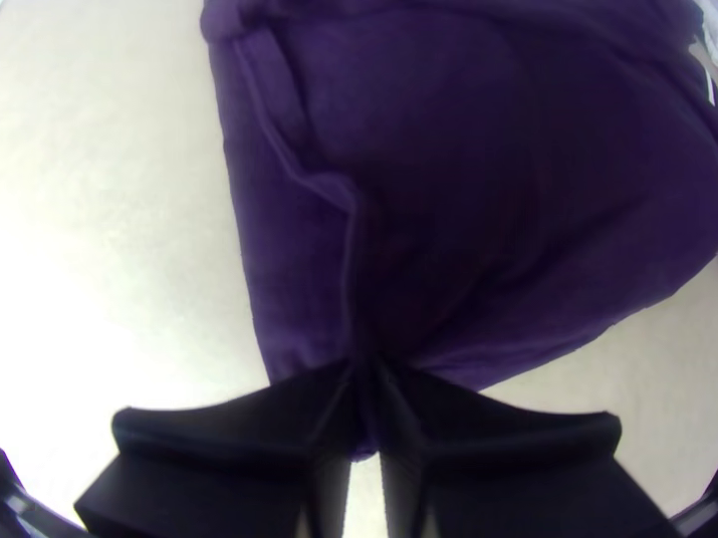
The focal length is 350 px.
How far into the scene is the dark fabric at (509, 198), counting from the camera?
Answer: 5.4 in.
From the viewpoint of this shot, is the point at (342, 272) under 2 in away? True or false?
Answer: False.
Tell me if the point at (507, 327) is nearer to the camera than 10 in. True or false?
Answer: True.
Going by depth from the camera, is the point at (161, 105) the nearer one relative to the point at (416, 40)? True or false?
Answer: True.
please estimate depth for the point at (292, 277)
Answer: 4.6 in.
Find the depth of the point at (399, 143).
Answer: 5.2 in.
